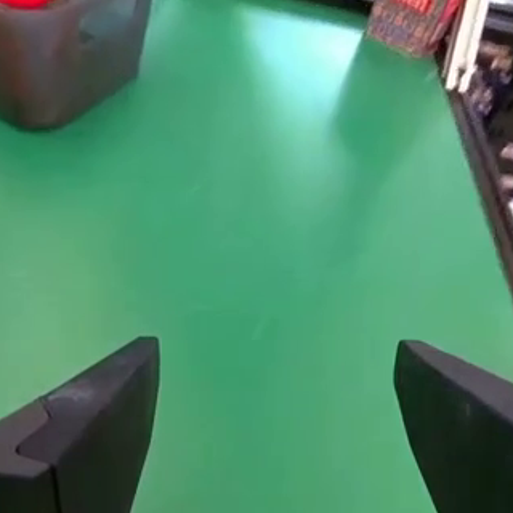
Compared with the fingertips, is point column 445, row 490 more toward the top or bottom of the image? bottom
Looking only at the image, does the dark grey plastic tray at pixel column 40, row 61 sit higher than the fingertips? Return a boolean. true
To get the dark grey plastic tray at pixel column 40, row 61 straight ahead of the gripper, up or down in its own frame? up
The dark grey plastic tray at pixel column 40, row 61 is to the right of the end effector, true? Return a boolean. false
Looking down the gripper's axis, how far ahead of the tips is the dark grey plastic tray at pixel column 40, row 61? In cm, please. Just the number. 21.5
